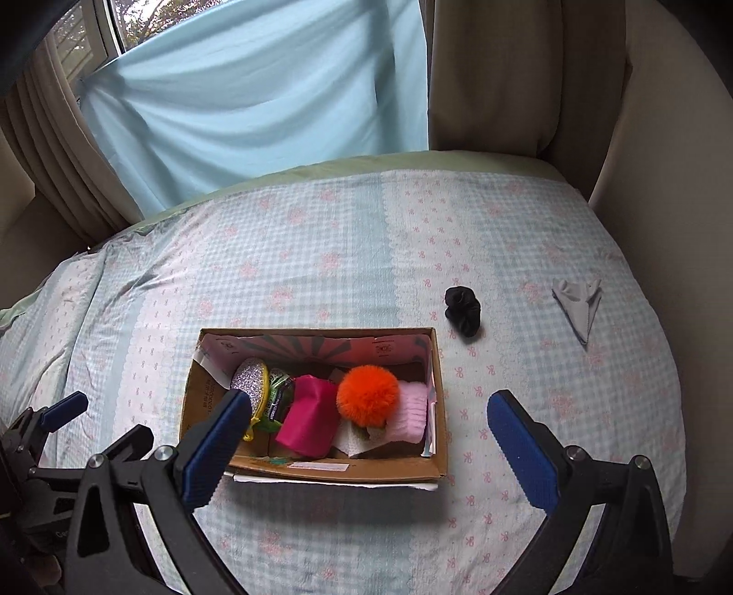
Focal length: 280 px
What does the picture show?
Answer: A gripper's jaws are over a bed with a patterned cover, where an open cardboard box holds colourful soft items and a couple of cloth items lie to its right.
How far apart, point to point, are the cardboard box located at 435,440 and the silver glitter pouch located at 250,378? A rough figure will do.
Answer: 10in
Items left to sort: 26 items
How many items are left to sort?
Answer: 26 items
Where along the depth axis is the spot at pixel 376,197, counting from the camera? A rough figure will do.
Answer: 23in
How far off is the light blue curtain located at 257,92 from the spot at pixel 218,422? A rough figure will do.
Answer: 39in
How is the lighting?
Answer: Soft daylight, fairly even
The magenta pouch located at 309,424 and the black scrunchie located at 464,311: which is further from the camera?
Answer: the black scrunchie
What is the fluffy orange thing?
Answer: It looks like a fluffy pom-pom.
